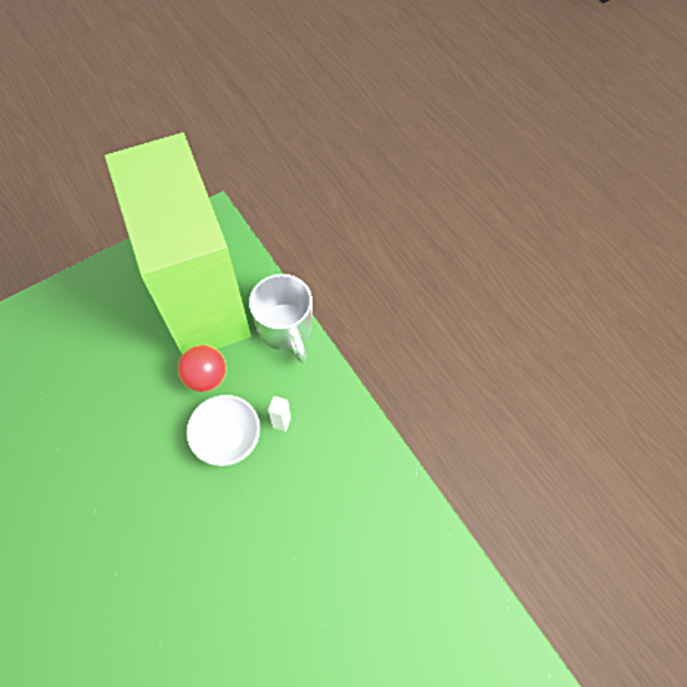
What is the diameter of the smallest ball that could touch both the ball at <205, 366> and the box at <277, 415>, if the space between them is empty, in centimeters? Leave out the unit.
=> 8
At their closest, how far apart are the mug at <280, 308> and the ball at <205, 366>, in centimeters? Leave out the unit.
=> 5
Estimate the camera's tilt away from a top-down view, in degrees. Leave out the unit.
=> 25
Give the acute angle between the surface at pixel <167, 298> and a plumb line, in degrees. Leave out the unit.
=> 0
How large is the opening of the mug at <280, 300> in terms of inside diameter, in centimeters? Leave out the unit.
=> 7
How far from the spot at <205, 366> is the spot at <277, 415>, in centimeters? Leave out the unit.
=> 11
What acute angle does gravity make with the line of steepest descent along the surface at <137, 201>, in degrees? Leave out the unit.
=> 90
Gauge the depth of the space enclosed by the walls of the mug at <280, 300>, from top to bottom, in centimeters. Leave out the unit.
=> 7
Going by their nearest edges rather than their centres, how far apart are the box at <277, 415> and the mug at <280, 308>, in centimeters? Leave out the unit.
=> 6
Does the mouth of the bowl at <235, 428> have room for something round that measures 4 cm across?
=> Yep.
